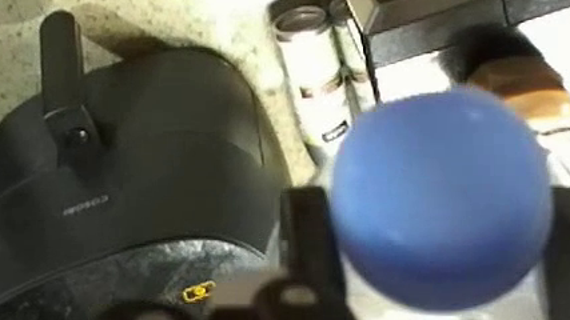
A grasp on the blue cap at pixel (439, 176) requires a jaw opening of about 3.3 cm.
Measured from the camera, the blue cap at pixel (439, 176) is 14.5 cm away.
